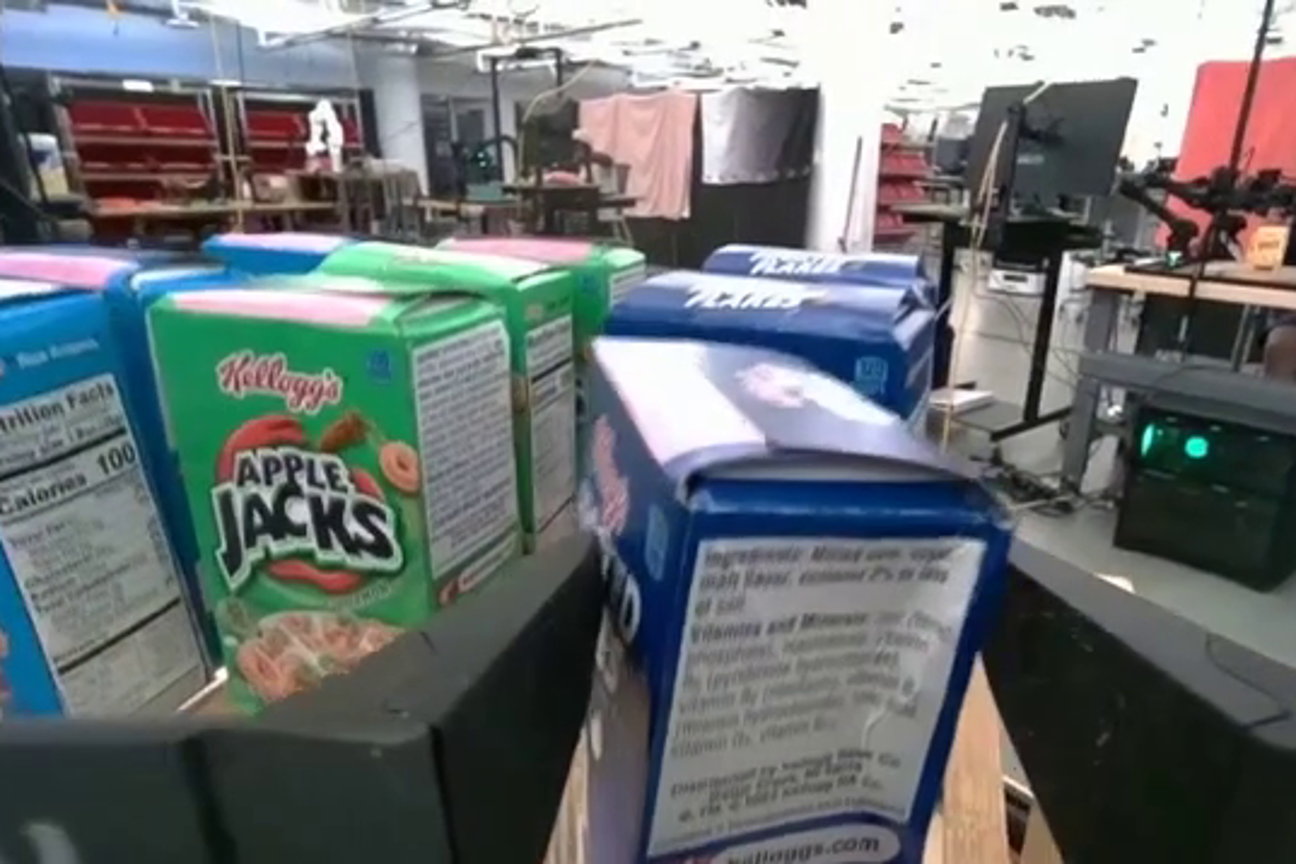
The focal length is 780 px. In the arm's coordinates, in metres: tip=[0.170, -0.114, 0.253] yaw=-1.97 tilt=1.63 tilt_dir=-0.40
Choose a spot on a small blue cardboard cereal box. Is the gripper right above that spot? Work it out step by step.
Small blue cardboard cereal box: at (780, 597)
Spot straight below the gripper: (787, 566)
Gap right in the image: about -0.004 m
Gap up in the image: about -0.028 m
Image right, in the arm's axes = (cos(yaw), sin(yaw)) = (cos(-1.97), sin(-1.97)) = (-0.389, -0.921)
Image up, in the arm's axes = (-sin(yaw), cos(yaw)) = (0.921, -0.389)
Move = gap right * image right + gap up * image up = -0.004 * (-0.389, -0.921) + (-0.028) * (0.921, -0.389) = (-0.024, 0.015) m
Goal = tip + move = (0.170, -0.114) + (-0.024, 0.015) = (0.146, -0.099) m
Length of the move = sqrt((-0.024)^2 + 0.015^2) = 0.028 m
Lined up (within 0.02 m)? 0.028 >= 0.02, so no
